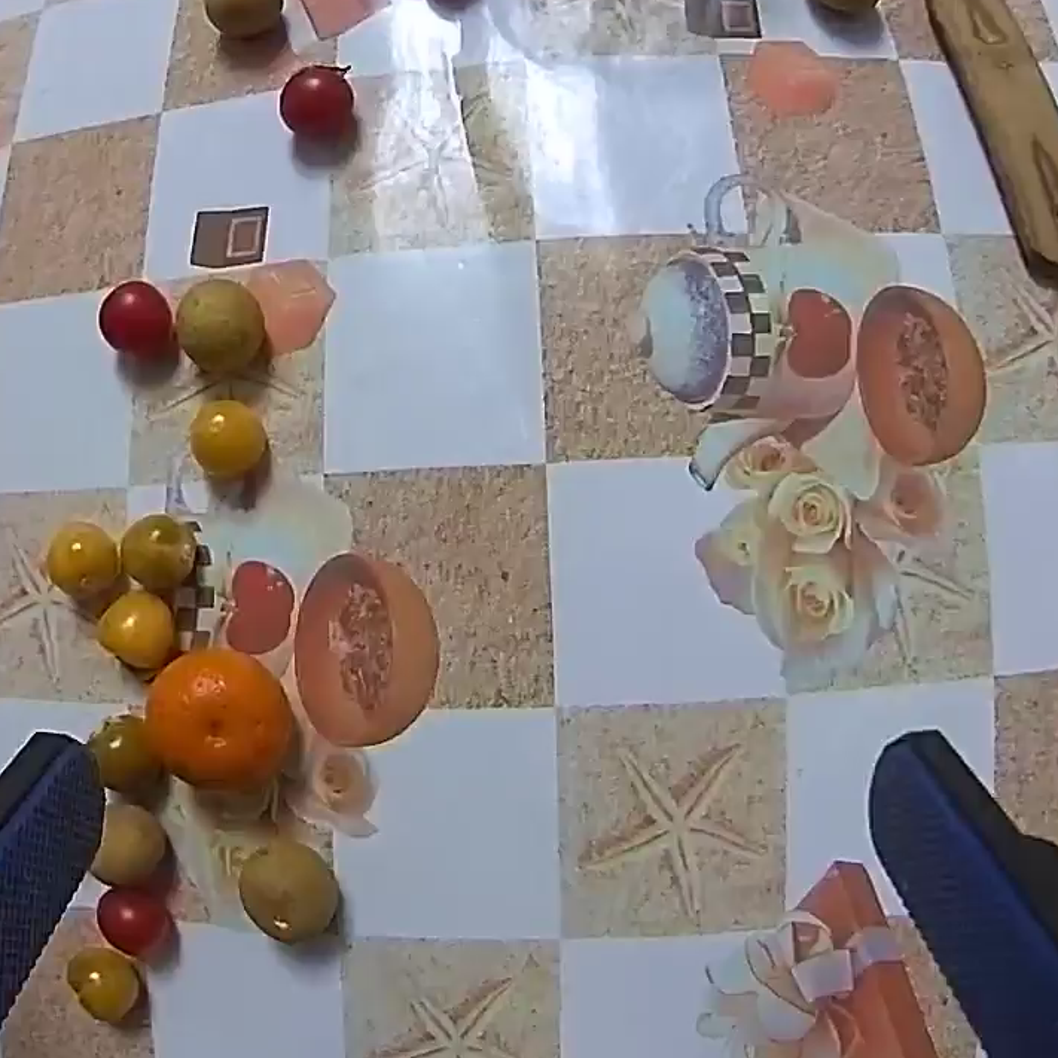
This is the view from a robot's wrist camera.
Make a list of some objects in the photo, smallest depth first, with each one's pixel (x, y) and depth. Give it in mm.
green-brown round fruit: [287, 889]; 228 mm
red cherry tomato: [131, 921]; 229 mm
green-brown round fruit: [133, 844]; 233 mm
green-brown round fruit: [125, 762]; 237 mm
yellow cherry tomato: [137, 628]; 245 mm
yellow cherry tomato: [228, 439]; 250 mm
green-brown round fruit: [220, 323]; 252 mm
red cherry tomato: [134, 317]; 260 mm
red cherry tomato: [317, 101]; 262 mm

